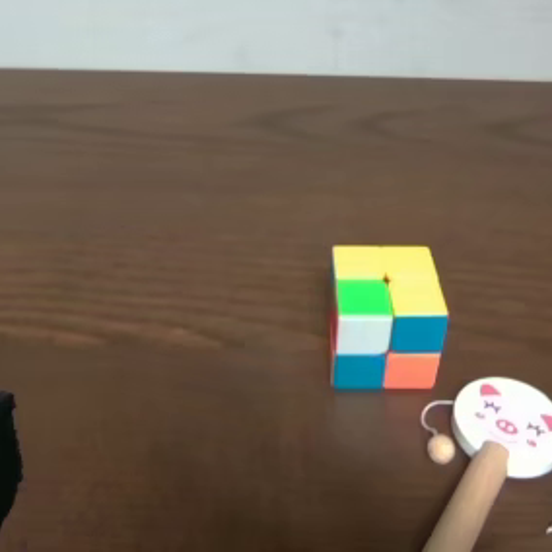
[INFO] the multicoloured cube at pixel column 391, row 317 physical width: 5 centimeters
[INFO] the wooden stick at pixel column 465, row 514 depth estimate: 24 centimeters
